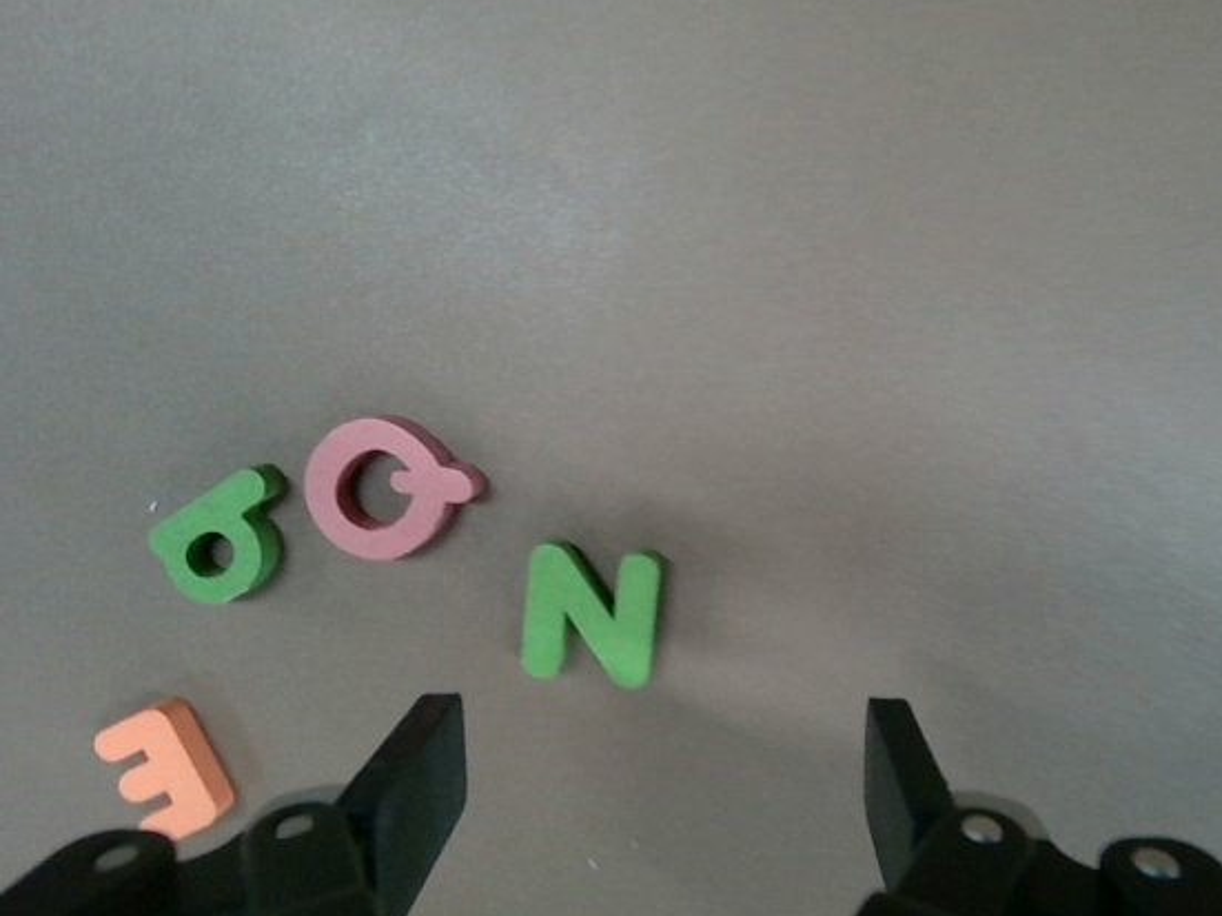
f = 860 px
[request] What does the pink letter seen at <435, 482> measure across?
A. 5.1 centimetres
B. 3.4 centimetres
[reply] B. 3.4 centimetres
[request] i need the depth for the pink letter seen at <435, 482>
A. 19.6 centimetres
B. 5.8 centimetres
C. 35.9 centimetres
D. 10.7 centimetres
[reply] A. 19.6 centimetres
